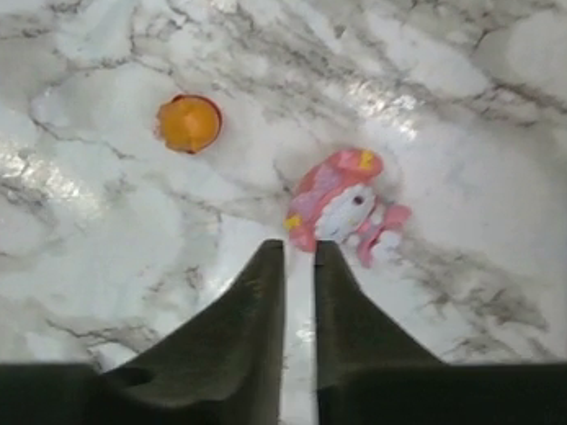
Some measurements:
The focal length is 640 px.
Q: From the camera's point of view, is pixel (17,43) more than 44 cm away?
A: Nope
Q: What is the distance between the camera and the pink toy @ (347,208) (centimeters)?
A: Its depth is about 32.1 cm.
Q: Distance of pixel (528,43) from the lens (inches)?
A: Around 13.2 in.
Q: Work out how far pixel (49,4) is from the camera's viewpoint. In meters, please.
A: Roughly 0.320 m.
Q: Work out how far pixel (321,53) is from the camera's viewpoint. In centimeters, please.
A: 33.1 cm.
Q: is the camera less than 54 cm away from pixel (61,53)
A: Yep
